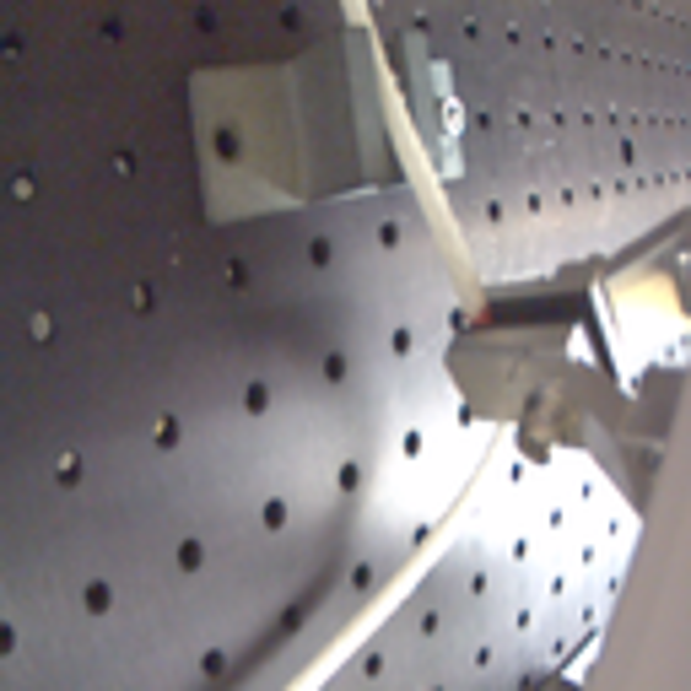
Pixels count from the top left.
Can you tell how far the bracket located at <288, 126> is from the camera? Round it. Tell me briefly.
Answer:
Estimated at 15 centimeters.
Is distance camera to the point at <197, 105> smaller than 6 centimeters?
Answer:
No
What's the distance to the point at <305, 477> from the camera position? Round it. Tell me briefly.
Answer:
Its depth is about 16 centimeters.
Taking 70 centimeters as the threshold, is the point at <672, 45> beyond it from the camera?
Answer:
No
What depth would a depth sensor at the camera report for the point at <396, 159>? Round it. Tell me briefly.
Answer:
15 centimeters, roughly.
If I'm looking through this camera, how far away is the point at <477, 310>? Round it. Tell me briefly.
Answer:
16 centimeters, roughly.
the camera and the point at <353, 456> less than 40 centimeters apart?
Answer:
Yes
how far away is the point at <256, 234> from the camera in this shot
Round it. Tell me briefly.
Answer:
Maybe 15 centimeters.
